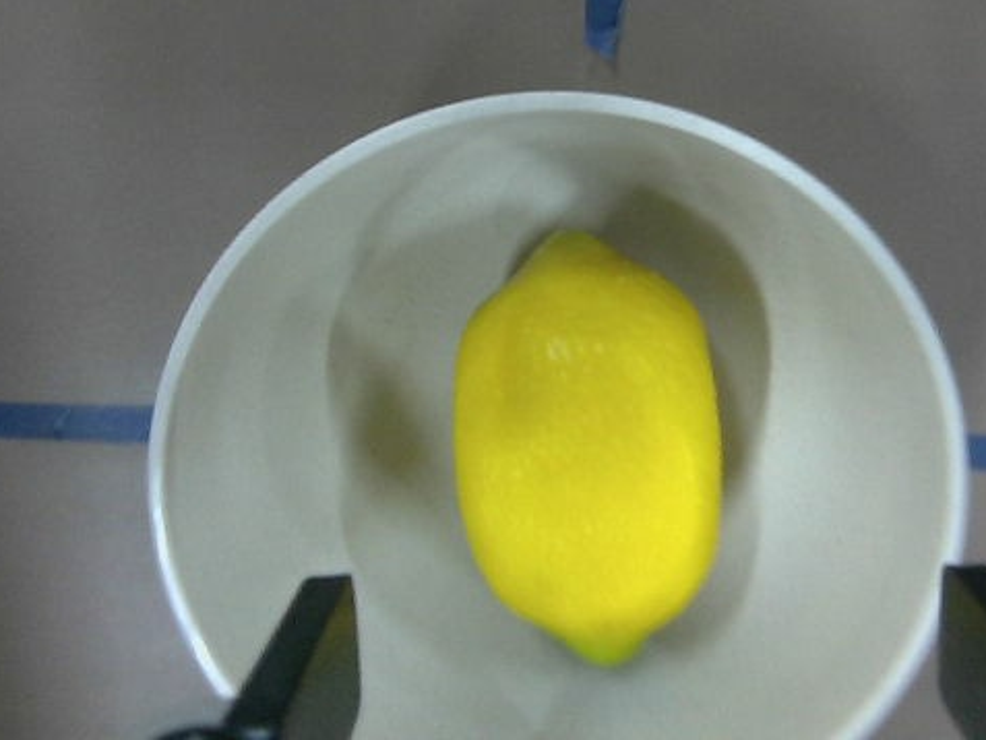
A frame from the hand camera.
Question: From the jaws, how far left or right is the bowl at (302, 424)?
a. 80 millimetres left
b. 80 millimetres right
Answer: a

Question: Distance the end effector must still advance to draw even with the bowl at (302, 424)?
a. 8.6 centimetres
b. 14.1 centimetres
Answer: a

